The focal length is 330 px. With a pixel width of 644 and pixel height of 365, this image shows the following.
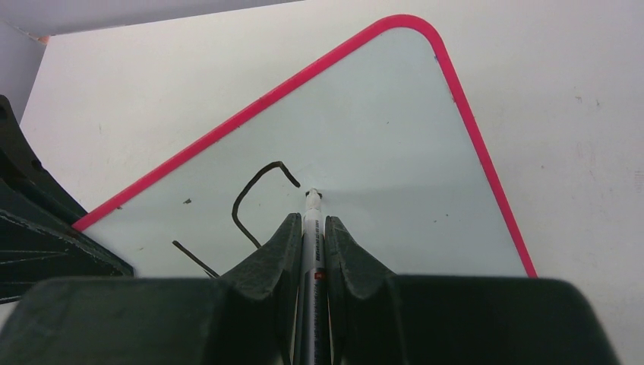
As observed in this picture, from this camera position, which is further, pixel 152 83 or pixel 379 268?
pixel 152 83

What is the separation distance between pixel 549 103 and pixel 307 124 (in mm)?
293

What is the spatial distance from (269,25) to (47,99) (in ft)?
1.395

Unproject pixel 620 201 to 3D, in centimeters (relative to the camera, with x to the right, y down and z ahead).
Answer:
(27.5, 1.7, 29.7)

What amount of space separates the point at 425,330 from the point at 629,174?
1.273 ft

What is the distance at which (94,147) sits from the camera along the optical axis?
0.506m

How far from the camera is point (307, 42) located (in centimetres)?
44.6

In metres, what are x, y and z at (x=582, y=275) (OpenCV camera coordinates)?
(0.234, 0.083, 0.290)

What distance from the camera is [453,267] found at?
0.239m

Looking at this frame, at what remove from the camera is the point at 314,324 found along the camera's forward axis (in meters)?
0.088

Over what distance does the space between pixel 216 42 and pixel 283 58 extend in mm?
123

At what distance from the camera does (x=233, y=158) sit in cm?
18.1

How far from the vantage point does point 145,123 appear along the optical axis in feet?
1.609

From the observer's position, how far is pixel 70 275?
0.608 ft

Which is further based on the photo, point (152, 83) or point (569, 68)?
point (152, 83)

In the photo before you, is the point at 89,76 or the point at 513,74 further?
the point at 89,76

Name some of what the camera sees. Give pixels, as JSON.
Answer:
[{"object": "marker", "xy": [312, 204]}]

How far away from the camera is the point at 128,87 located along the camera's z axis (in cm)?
52.2
